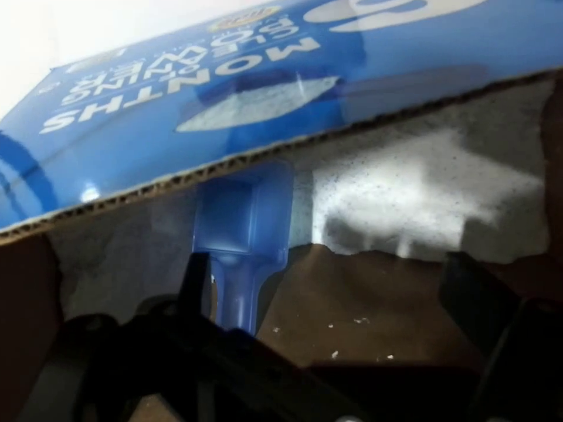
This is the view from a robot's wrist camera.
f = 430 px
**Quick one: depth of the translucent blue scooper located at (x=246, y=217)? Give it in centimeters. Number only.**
27.2

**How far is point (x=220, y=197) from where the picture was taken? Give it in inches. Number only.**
10.8

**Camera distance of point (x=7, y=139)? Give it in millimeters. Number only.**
176

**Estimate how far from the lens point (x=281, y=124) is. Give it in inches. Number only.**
4.6

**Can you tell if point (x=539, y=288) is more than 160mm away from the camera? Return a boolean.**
true

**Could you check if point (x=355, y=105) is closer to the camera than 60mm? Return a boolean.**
false

